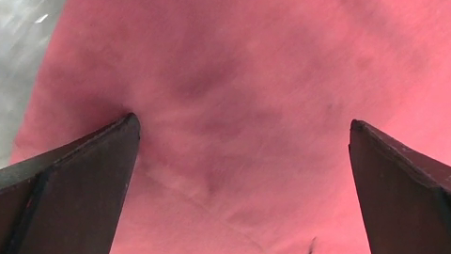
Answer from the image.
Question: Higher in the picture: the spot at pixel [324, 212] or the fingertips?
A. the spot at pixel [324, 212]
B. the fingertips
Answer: B.

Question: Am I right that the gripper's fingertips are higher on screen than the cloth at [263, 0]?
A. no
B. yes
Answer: A.

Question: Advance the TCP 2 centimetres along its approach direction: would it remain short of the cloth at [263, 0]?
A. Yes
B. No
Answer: A.

